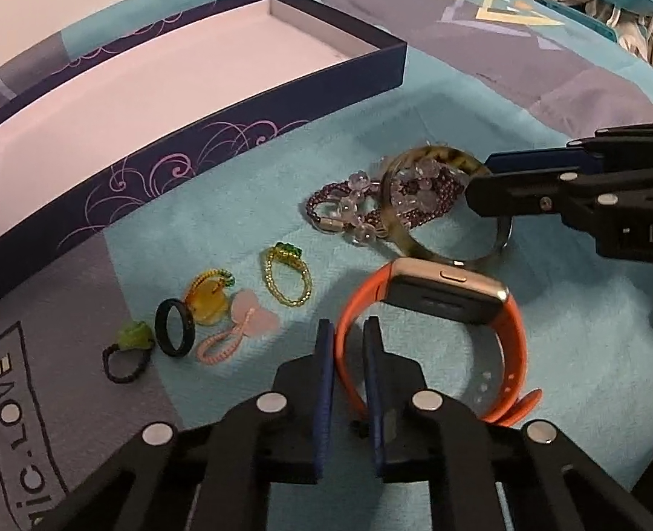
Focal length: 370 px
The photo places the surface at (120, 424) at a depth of 11.6 centimetres.
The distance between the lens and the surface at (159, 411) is 11.9 centimetres.
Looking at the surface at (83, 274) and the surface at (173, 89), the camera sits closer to the surface at (83, 274).
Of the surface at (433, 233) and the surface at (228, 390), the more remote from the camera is the surface at (433, 233).
